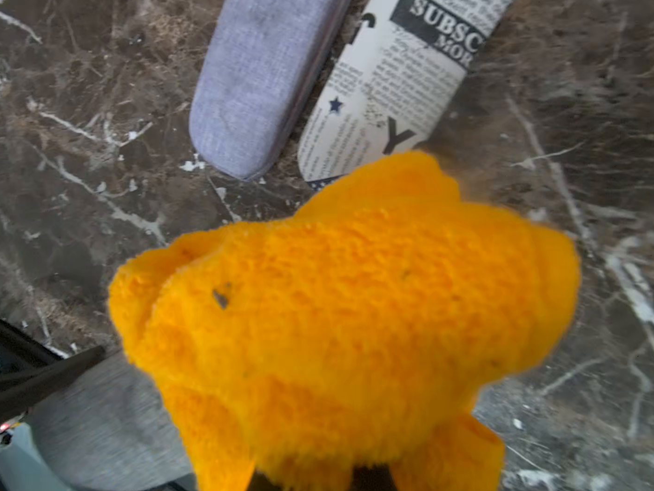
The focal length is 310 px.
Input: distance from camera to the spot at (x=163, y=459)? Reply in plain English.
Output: About 5.4 in from the camera.
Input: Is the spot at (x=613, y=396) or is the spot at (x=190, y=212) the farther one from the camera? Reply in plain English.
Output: The spot at (x=190, y=212) is the more distant one.
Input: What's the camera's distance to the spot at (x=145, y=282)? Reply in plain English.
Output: Approximately 3.6 in.
